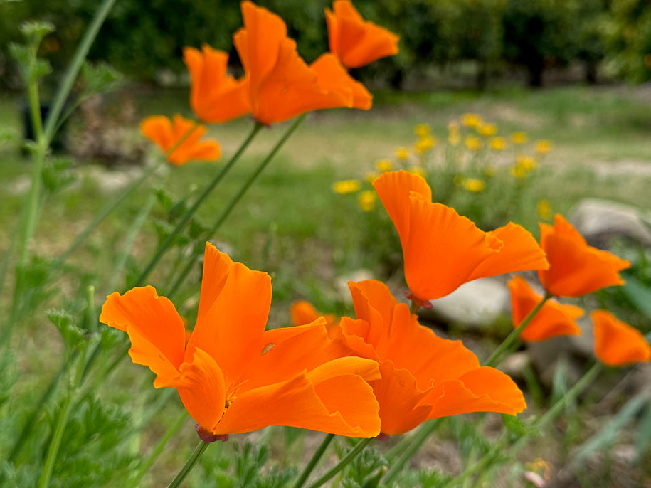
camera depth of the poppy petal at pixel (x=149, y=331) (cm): 24
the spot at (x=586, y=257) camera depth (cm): 30
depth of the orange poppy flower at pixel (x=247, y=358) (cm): 25
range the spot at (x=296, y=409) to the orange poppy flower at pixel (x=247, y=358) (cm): 2
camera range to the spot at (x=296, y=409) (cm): 23
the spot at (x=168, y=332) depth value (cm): 25
